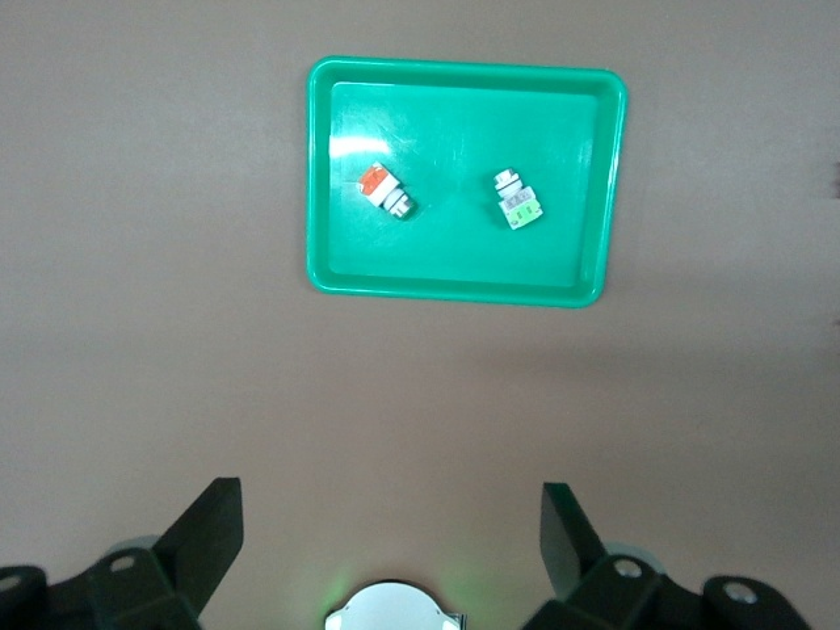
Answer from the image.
For a straight-on approach to the green tray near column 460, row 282, what lateral and vertical repositioning does the gripper need first?
51 millimetres to the right and 68 millimetres up
Give me the range from the camera to the green tray.
598 millimetres
